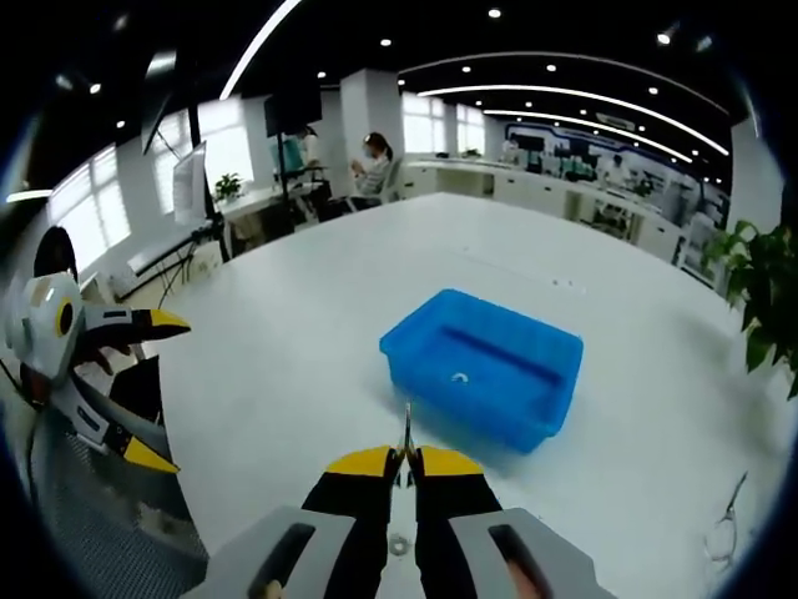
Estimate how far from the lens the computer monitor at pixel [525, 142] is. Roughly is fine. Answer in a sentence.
The depth of the computer monitor at pixel [525, 142] is 395 centimetres.
